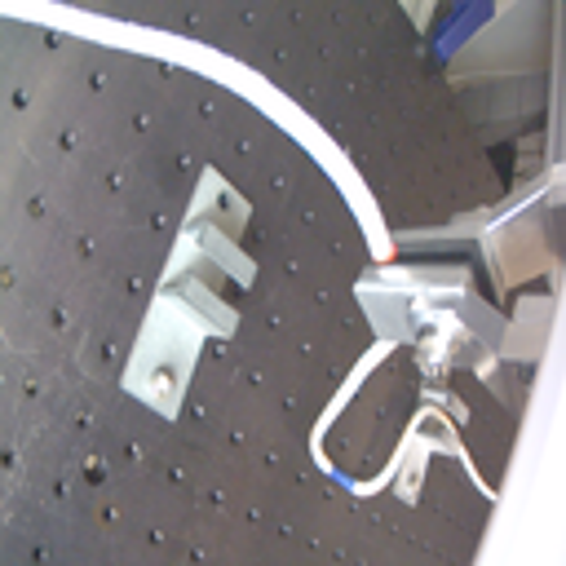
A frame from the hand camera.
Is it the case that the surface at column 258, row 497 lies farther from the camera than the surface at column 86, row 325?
yes

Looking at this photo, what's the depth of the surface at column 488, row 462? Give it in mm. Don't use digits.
three hundred ninety-three millimetres

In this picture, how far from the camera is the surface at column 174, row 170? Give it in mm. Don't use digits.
two hundred seven millimetres

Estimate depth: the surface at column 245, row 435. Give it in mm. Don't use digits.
two hundred thirty millimetres

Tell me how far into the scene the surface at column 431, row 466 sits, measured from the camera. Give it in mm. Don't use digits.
three hundred thirty-five millimetres

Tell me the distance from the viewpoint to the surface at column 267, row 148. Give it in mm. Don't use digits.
two hundred thirty-nine millimetres

